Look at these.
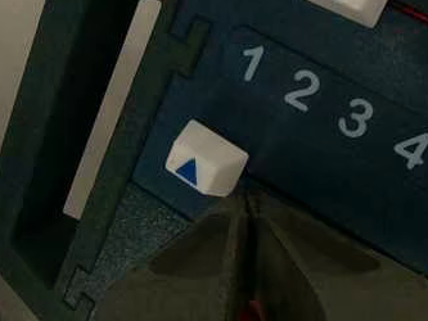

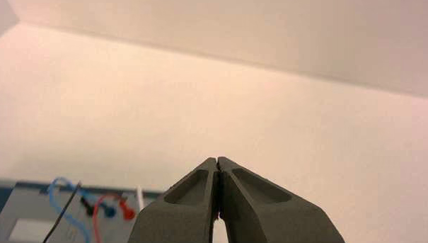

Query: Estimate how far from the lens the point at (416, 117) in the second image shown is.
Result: 52.1 centimetres
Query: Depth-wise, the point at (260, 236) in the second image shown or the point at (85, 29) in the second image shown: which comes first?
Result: The point at (260, 236) in the second image shown
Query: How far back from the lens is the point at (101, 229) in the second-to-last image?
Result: 17.4 centimetres
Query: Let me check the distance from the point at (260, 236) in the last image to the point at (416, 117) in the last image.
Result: 55.5 centimetres
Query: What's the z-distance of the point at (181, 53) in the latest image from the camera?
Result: 66.3 centimetres
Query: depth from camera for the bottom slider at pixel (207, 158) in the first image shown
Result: 14.0 centimetres
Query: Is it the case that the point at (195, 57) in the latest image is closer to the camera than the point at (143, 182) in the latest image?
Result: No
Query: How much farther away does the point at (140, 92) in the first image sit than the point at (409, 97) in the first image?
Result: 2.8 centimetres
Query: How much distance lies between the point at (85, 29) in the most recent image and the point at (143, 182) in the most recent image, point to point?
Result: 45.4 centimetres
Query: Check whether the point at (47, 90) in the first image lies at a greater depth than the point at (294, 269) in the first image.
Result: Yes
